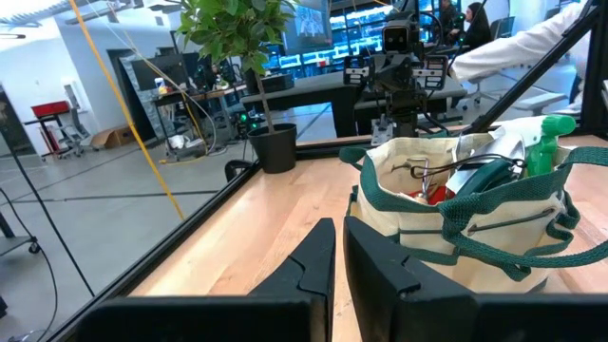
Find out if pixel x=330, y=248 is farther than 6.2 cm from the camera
Yep.

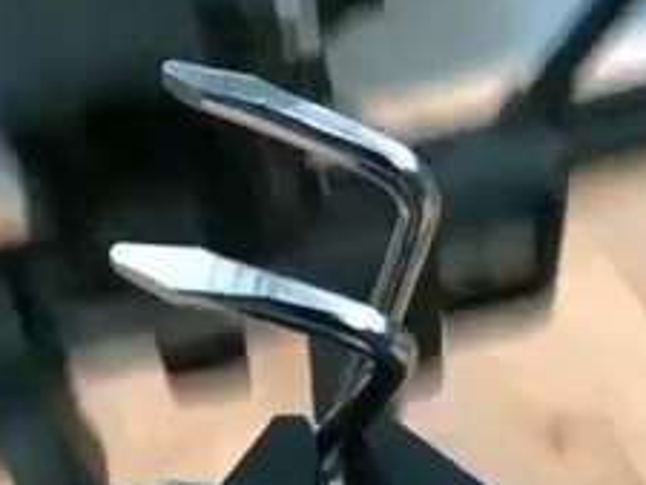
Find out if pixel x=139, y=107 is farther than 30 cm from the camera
Nope.

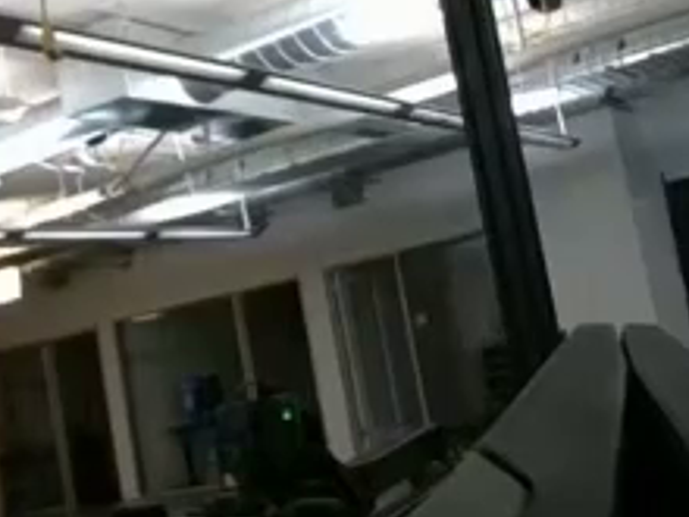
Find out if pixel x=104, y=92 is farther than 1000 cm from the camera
Nope.

